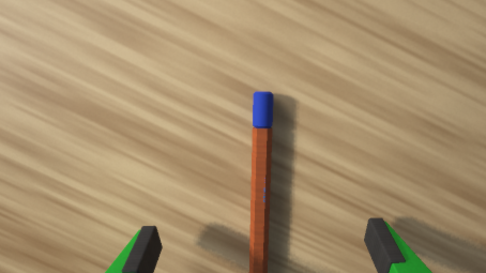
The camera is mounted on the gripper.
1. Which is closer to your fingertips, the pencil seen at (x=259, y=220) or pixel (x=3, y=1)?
the pencil seen at (x=259, y=220)
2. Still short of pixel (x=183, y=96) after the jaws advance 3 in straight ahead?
no
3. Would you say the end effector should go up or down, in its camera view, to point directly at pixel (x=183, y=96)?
up
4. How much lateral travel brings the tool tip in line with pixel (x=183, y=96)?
left by 1.3 in
